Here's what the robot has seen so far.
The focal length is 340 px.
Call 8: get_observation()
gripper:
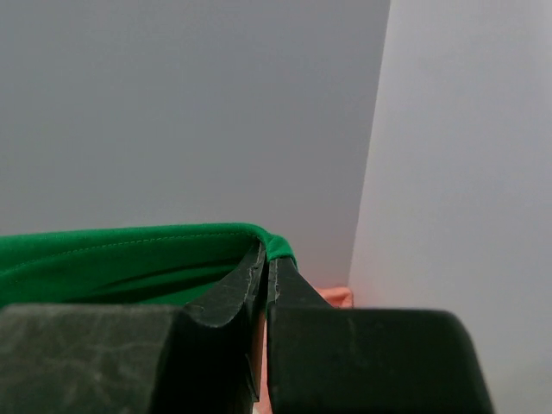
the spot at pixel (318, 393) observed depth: 1 in
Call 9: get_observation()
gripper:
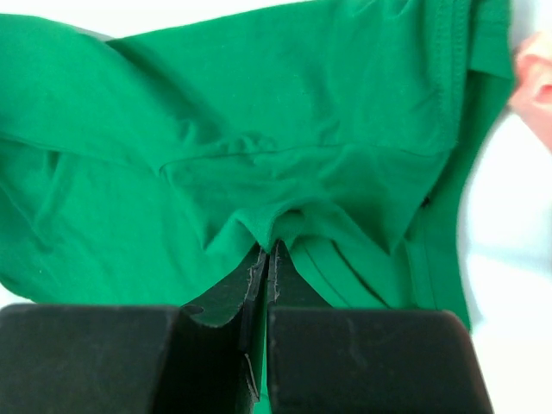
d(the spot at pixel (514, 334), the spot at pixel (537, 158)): 4 in
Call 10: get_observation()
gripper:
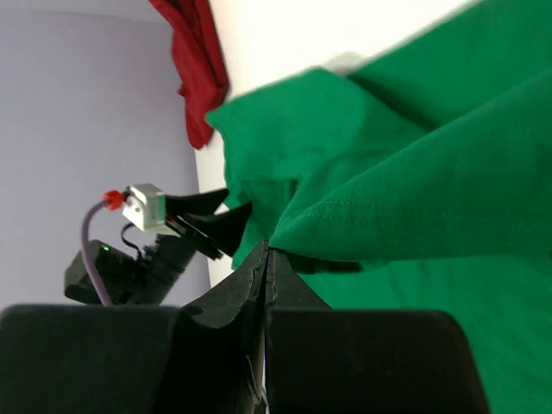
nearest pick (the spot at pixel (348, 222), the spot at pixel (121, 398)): the spot at pixel (121, 398)
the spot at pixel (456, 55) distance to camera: 7 in
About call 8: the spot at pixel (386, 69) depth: 25 in
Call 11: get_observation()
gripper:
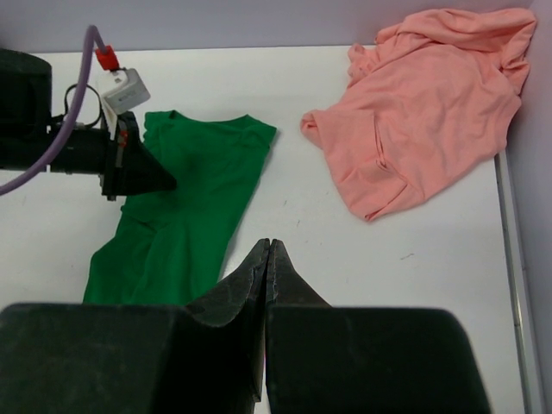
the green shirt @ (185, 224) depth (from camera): 19 in
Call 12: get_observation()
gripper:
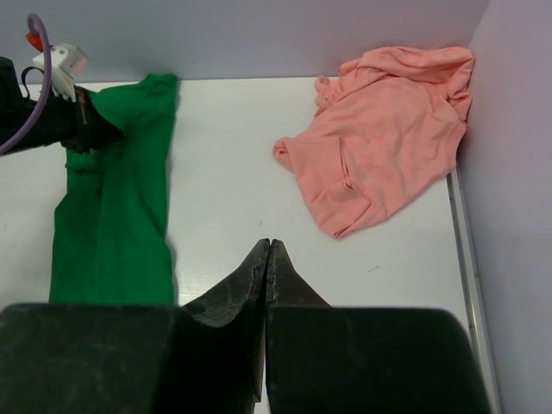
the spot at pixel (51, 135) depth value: 18 in
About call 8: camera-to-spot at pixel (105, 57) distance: 23 in
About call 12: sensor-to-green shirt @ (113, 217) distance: 21 in
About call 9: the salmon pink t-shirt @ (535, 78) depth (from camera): 5 in
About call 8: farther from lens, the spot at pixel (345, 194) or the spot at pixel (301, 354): the spot at pixel (345, 194)
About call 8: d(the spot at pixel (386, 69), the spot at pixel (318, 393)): 27 in
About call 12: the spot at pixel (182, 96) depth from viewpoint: 25 in
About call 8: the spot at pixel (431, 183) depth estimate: 19 in
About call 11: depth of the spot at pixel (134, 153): 16 in
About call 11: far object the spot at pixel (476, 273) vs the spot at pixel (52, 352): the spot at pixel (476, 273)
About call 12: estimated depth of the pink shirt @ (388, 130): 21 in
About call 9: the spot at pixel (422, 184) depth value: 7 in
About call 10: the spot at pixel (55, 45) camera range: 26 in
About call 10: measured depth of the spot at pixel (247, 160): 19 in
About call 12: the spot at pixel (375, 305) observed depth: 18 in
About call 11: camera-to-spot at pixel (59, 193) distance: 22 in
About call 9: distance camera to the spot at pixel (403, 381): 1 in
